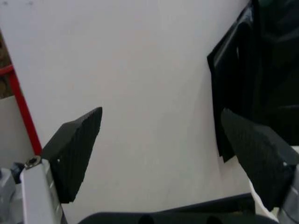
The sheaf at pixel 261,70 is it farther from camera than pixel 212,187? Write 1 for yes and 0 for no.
0
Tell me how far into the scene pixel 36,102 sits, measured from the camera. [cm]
51.1
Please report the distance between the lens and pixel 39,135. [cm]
53.8
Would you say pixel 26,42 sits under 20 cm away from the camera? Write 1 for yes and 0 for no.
0
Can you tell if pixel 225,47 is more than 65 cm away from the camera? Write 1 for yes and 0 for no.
0
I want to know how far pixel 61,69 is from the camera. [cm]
48.7
